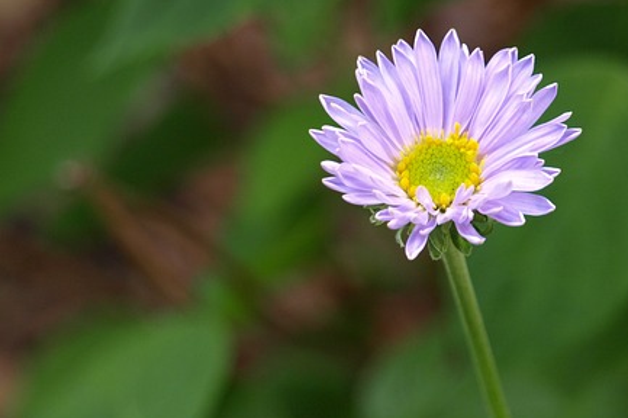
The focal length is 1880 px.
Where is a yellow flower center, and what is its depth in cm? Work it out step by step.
Position in the image: (440, 166)
Opposite edges: (398, 179), (476, 153)
Span in the image = √((476 - 398)² + (179 - 153)²) = 82 px
Actual span ≈ 1.2 cm
Depth = focal length · actual span / span in the image = 1880 · 1.2 / 82 = 27.5 cm
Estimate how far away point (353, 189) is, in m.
0.259
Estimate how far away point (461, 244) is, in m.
0.265
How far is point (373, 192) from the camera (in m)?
0.262
